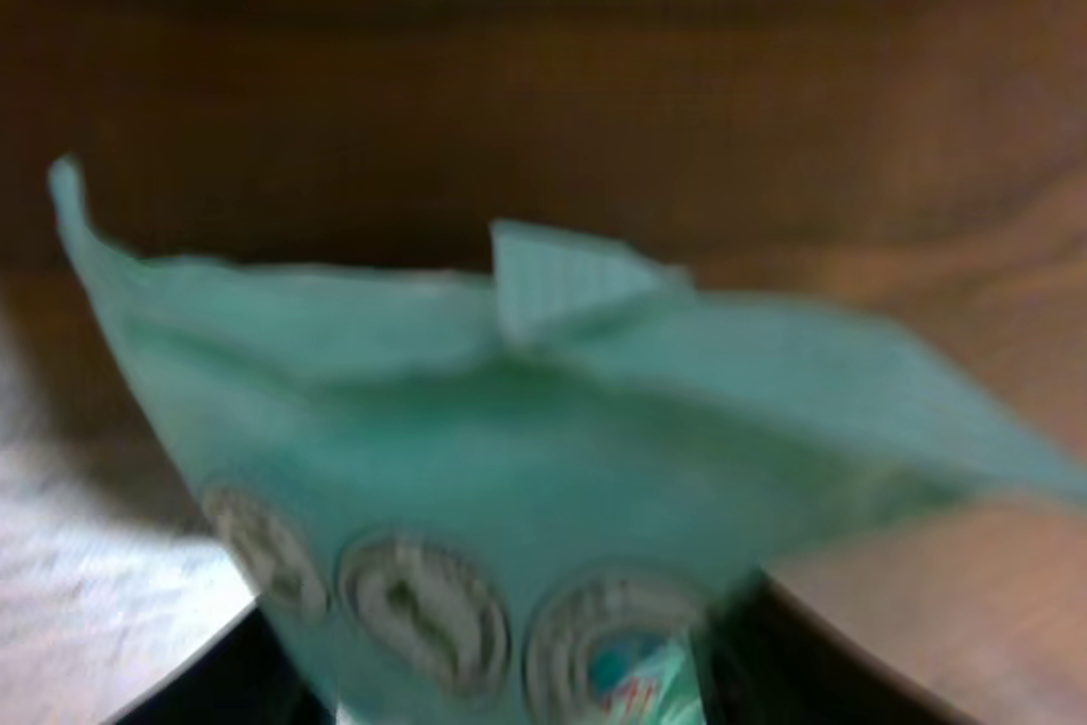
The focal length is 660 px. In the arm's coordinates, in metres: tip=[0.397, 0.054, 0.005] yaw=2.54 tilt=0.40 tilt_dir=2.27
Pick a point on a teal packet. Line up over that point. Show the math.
Teal packet: pixel (506, 460)
Going straight down, the gripper lands at: (463, 533)
Offset right in the picture ≈ 0.002 m
Offset up in the picture ≈ 0.026 m
Picture right, in the arm's axes = (cos(yaw), sin(yaw)) = (cos(2.54), sin(2.54)) = (-0.824, 0.566)
Picture up, in the arm's axes = (-sin(yaw), cos(yaw)) = (-0.566, -0.824)
Move = offset right × picture right + offset up × picture up = 0.002 × (-0.824, 0.566) + 0.026 × (-0.566, -0.824) = (-0.016, -0.020) m
Goal = tip + move = (0.397, 0.054) + (-0.016, -0.020) = (0.381, 0.034) m
Distance to move = √((-0.016)² + (-0.020)²) = 0.026 m
Lined up to begin with (within 0.02 m)? 0.026 ≥ 0.02, so no
